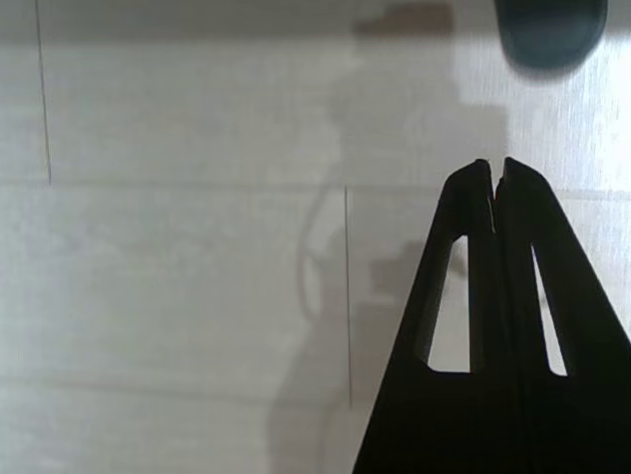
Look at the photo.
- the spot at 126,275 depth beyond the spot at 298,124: 91 mm.
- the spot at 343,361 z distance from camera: 589 mm.
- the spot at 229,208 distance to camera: 603 mm.
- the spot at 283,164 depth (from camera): 577 mm.
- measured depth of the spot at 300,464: 623 mm.
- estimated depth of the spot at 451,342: 511 mm.
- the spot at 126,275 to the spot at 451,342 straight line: 322 mm.
